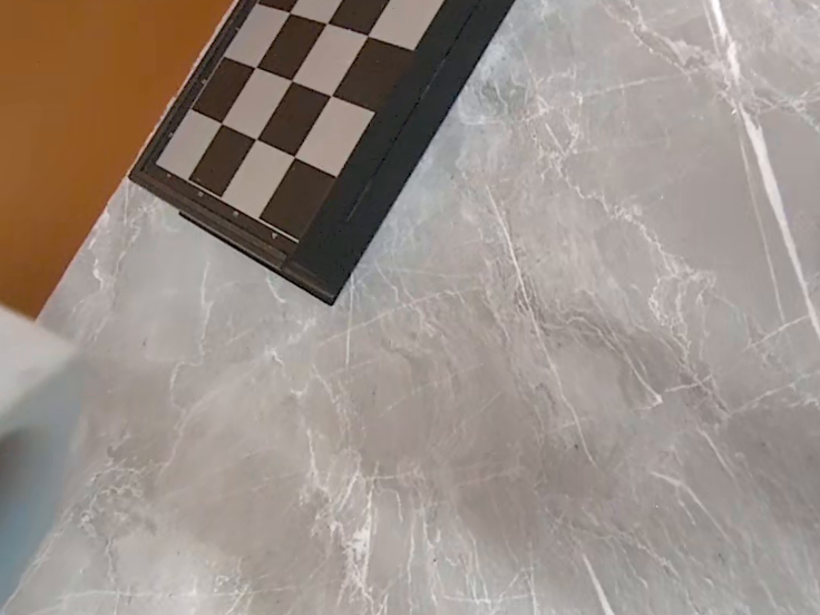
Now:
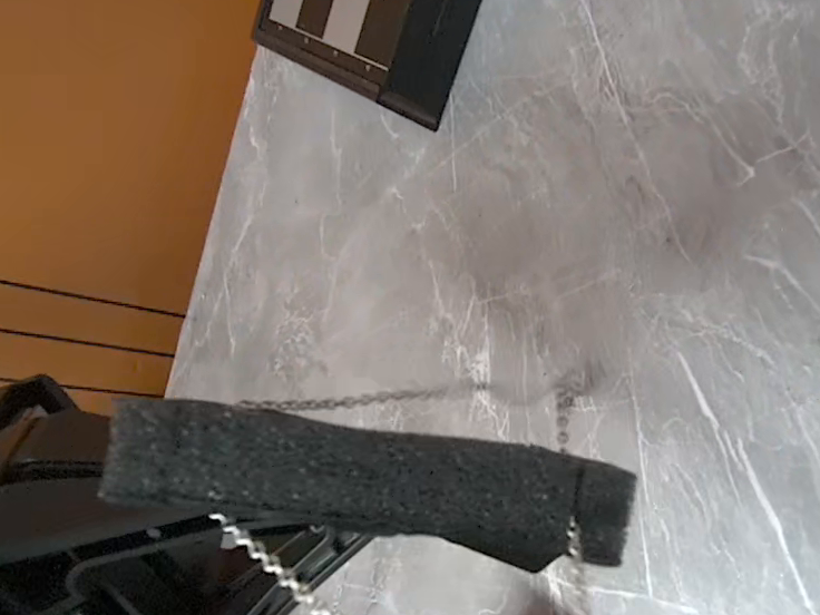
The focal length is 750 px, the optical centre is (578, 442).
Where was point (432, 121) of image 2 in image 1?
[329, 296]
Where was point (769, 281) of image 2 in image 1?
[673, 497]
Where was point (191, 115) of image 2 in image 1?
[18, 233]
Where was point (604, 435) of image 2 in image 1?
out of view
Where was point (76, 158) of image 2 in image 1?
out of view
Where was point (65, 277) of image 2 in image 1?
out of view
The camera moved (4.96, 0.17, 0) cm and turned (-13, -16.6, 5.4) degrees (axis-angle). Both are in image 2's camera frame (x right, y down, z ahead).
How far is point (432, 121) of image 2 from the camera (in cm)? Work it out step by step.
Match in image 1: (329, 296)
Lens distortion: small, but non-square pixels can throw off triangulation
Depth by eye: about 39.1 cm
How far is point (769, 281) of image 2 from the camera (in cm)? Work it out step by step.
Match in image 1: (673, 497)
Lens distortion: small, but non-square pixels can throw off triangulation
Depth by eye: about 26.6 cm
